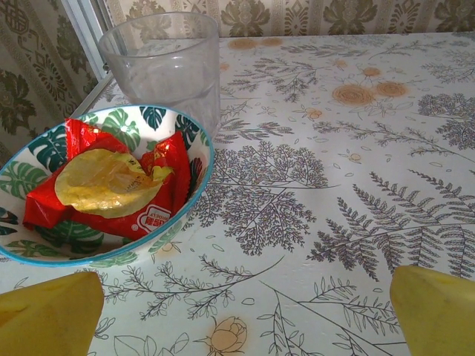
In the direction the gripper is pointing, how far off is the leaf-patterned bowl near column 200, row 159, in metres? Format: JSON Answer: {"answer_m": 0.093}
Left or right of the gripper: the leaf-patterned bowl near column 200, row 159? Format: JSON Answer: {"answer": "left"}
